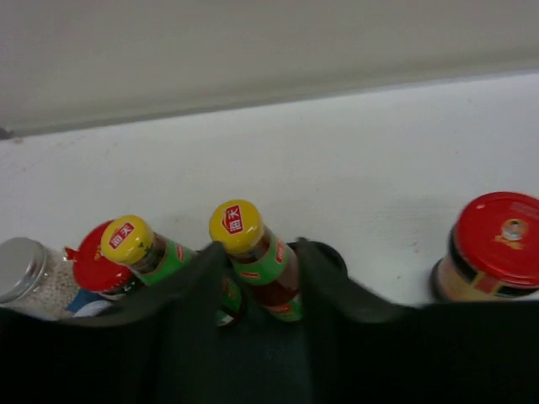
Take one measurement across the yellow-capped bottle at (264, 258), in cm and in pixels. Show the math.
True size ≈ 3.9 cm
Endpoints: (240, 276), (285, 244)
Apparent size = sqrt((285 - 240)^2 + (276 - 244)^2) = 55 px
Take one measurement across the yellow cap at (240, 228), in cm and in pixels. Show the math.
True size ≈ 3.2 cm
Endpoints: (216, 208), (256, 241)
Apparent size = sqrt((256 - 216)^2 + (241 - 208)^2) = 52 px
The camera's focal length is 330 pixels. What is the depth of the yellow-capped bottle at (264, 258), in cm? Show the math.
Depth = focal length * true size / apparent size = 330 * 3.9 / 55 = 23.4 cm
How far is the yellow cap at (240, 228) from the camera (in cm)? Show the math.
Depth = focal length * true size / apparent size = 330 * 3.2 / 52 = 20.3 cm
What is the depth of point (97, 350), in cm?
4.7
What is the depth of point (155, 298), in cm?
8.2
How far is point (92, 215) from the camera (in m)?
0.498
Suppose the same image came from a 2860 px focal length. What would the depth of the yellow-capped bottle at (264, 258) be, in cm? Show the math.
Depth = focal length * true size / apparent size = 2860 * 3.9 / 55 = 202.8 cm
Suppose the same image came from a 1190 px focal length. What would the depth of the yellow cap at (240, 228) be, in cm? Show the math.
Depth = focal length * true size / apparent size = 1190 * 3.2 / 52 = 73.2 cm
